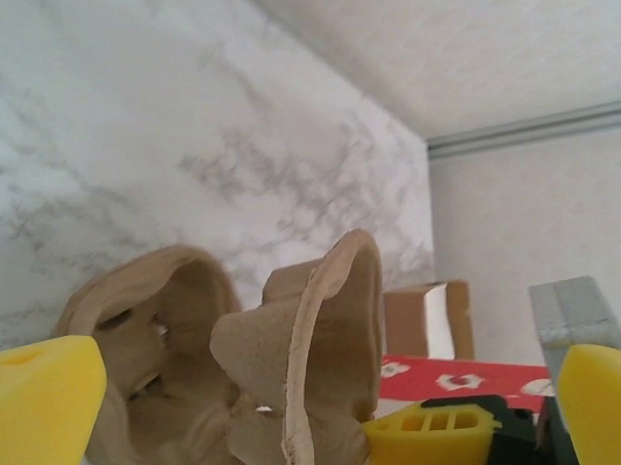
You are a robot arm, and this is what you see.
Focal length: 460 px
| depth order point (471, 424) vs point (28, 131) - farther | Point (28, 131). |
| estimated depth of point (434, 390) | 15.3 inches. |
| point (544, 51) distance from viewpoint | 21.1 inches. |
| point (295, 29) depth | 18.5 inches. |
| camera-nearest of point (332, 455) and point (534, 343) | Point (332, 455). |
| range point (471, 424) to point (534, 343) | 24.8 inches. |
